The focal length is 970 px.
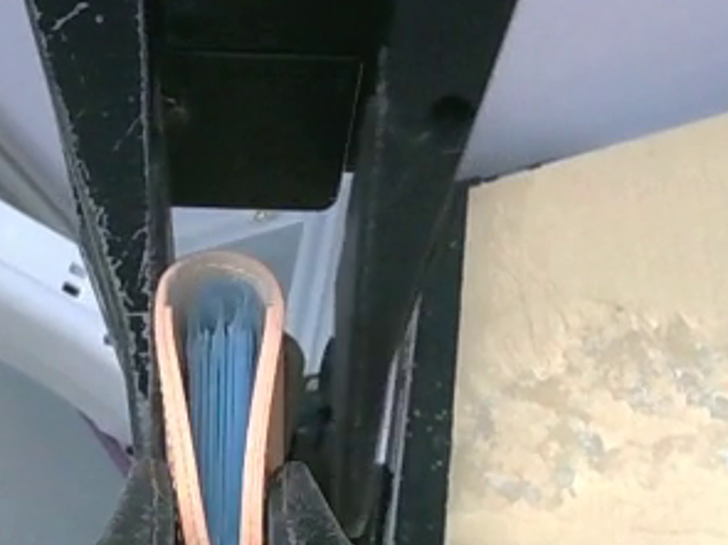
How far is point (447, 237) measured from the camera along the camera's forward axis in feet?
2.168

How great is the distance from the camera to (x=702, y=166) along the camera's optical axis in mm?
600

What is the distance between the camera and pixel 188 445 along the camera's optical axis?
13.3cm

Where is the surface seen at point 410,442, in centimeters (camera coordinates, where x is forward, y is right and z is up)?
(56.1, 2.6, -9.9)

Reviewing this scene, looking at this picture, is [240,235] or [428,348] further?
[240,235]

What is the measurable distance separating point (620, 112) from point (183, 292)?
54.7cm

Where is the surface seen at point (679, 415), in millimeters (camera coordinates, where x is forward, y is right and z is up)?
(494, 154, -71)

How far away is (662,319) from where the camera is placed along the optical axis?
53.8 centimetres

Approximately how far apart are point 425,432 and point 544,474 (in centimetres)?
8.1

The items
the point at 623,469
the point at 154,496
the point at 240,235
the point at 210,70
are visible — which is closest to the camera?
the point at 154,496

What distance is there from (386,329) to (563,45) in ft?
1.619

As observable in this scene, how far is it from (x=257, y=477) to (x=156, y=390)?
0.138ft

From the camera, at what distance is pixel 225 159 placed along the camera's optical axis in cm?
21.2

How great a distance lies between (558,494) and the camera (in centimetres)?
49.3

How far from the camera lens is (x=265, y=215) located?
2.503 ft

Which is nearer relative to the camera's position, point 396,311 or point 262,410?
point 262,410

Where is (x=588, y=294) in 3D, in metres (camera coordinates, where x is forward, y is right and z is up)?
(0.571, 0.125, -0.014)

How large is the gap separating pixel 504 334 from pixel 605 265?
0.225 ft

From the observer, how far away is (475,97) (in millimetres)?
172

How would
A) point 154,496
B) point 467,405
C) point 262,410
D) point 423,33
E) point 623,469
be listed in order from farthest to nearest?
point 467,405 → point 623,469 → point 423,33 → point 262,410 → point 154,496

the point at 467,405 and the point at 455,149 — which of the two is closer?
the point at 455,149

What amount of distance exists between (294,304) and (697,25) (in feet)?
0.982

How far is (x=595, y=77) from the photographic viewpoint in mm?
650
